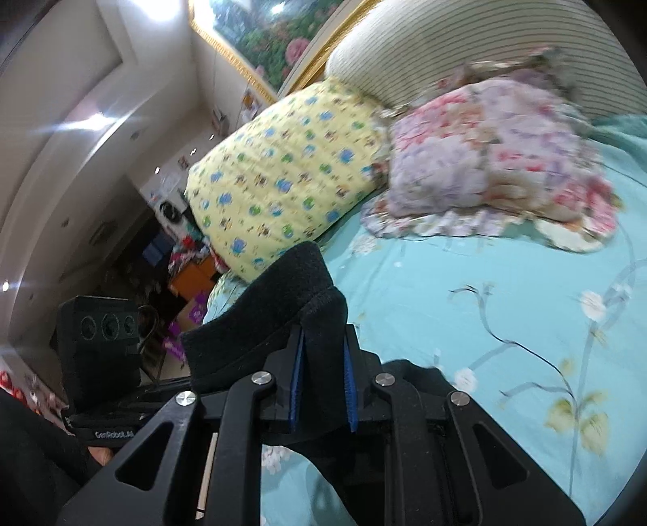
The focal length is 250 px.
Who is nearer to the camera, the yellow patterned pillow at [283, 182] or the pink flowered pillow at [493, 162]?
the pink flowered pillow
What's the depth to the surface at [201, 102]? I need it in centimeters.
227.0 cm
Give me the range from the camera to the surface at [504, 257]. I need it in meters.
0.254 m
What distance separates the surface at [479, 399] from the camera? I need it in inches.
7.0 in
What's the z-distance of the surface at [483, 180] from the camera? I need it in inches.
11.2 in
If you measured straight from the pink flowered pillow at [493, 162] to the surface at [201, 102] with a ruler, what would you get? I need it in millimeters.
3203 mm
